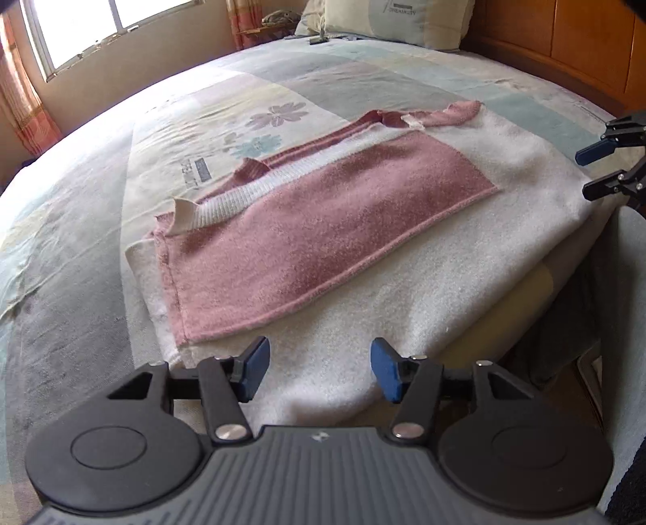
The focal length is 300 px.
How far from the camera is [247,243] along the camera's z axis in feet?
0.76

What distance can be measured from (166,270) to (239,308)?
87 mm

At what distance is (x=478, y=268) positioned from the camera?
0.18 m

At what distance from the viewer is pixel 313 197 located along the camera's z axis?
0.25 m

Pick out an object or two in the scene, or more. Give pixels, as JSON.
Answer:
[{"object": "window", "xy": [101, 28]}, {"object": "wooden headboard", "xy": [565, 44]}]

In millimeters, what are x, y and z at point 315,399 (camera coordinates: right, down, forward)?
(-2, 69, 153)

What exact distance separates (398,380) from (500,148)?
31.0cm

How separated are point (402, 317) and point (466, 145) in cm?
22.6

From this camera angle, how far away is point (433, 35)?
0.62m

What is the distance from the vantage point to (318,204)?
0.25 m

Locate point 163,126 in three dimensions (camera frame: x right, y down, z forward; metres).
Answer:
(-0.327, -0.304, 0.516)

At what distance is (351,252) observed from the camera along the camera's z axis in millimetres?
209

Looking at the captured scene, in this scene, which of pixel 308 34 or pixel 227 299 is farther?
pixel 308 34

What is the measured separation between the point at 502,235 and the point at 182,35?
95.53 inches

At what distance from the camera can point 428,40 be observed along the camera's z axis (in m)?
0.65

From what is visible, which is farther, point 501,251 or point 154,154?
point 154,154

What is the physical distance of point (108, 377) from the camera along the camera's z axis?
18.9cm

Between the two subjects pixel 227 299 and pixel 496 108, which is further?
pixel 496 108
